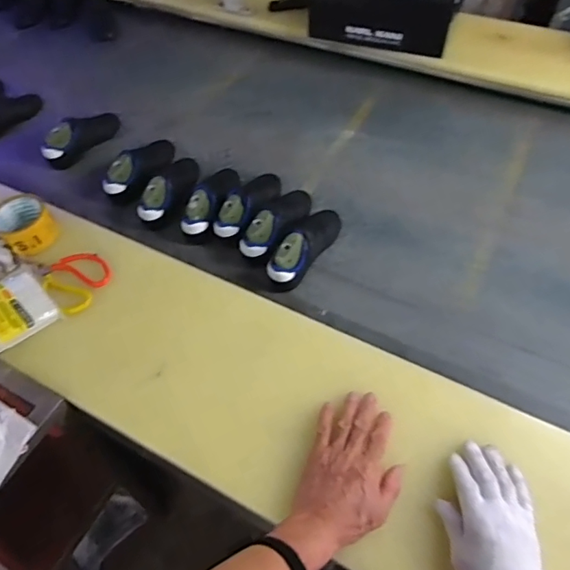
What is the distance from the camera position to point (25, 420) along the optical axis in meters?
0.644

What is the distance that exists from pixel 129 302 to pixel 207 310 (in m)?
0.126

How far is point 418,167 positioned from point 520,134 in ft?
0.799

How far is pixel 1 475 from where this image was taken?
0.610 m

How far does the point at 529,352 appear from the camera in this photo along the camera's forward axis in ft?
2.532

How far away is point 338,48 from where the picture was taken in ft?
3.995

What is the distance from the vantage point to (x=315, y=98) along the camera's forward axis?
3.834ft

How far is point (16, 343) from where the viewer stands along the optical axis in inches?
27.71

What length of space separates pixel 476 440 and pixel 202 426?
0.353 m

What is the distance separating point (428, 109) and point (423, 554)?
910mm

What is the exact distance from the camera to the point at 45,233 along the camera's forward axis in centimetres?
82.3

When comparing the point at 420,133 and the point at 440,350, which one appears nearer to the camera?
the point at 440,350

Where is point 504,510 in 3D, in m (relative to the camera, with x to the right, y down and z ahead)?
(0.236, 0.242, 0.557)

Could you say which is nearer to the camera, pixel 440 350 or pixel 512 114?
pixel 440 350

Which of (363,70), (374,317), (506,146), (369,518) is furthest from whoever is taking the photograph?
(363,70)

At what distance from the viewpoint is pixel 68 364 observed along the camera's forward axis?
2.325 ft

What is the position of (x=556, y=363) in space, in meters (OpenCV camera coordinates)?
(0.408, 0.116, 0.766)

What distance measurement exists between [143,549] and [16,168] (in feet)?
3.013

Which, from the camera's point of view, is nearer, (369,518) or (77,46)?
(369,518)

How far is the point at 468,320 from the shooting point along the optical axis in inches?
31.24

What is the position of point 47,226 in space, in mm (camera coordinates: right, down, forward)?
(-408, -102, 827)

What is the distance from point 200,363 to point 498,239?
22.40 inches

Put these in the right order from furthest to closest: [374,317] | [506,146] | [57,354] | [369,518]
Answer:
[506,146], [374,317], [57,354], [369,518]
